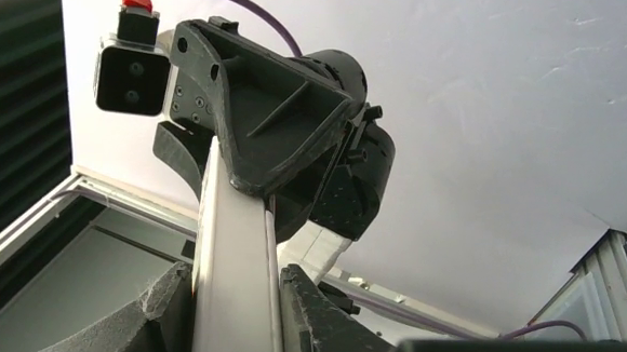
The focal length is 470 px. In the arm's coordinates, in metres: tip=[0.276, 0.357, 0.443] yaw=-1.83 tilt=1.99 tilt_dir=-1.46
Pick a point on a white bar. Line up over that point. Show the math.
White bar: at (238, 309)
Spot straight below the gripper: (234, 272)
Error right in the image: about -0.012 m
Error up in the image: about -0.014 m
Image right, in the arm's axes = (cos(yaw), sin(yaw)) = (cos(-1.83), sin(-1.83)) = (-0.256, -0.967)
Image up, in the arm's axes = (-sin(yaw), cos(yaw)) = (0.967, -0.256)
Move = error right * image right + error up * image up = -0.012 * (-0.256, -0.967) + (-0.014) * (0.967, -0.256) = (-0.010, 0.015) m
Target = tip + move = (0.276, 0.357) + (-0.010, 0.015) = (0.266, 0.372) m
Distance to move = sqrt((-0.010)^2 + 0.015^2) = 0.018 m
Lined up before the move (within 0.02 m)? 0.018 < 0.02, so yes
